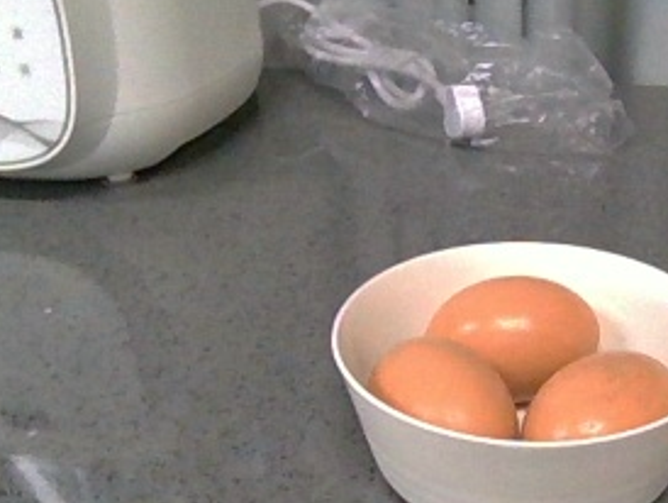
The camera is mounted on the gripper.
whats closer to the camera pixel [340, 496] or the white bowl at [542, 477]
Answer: white bowl at [542, 477]
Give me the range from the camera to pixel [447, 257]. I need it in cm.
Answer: 33.1
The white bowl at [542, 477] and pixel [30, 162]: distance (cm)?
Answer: 34.0
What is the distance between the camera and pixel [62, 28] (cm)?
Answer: 46.6
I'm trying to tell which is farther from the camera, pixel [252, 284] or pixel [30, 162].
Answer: pixel [30, 162]
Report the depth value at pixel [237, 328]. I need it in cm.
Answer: 39.2
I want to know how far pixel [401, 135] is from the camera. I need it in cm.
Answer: 58.3
